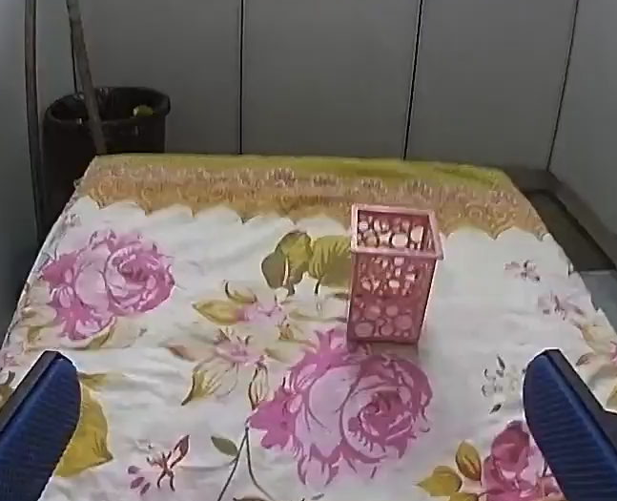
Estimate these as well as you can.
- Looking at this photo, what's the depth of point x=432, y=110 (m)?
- 1.367m
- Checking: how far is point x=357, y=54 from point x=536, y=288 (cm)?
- 84.1cm
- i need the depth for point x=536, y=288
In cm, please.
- 60.8cm
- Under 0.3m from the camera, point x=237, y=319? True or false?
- False
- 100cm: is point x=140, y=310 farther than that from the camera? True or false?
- False
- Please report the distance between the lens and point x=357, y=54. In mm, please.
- 1281mm
